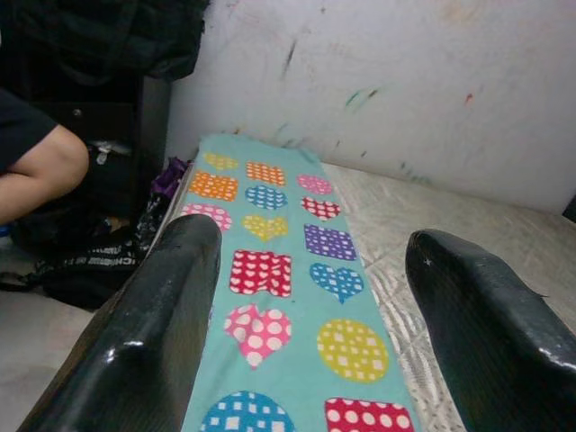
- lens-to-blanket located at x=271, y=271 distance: 30.1 in
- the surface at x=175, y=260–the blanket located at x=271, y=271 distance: 27.6 in
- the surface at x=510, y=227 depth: 54.4 in
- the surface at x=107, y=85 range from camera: 37.5 in
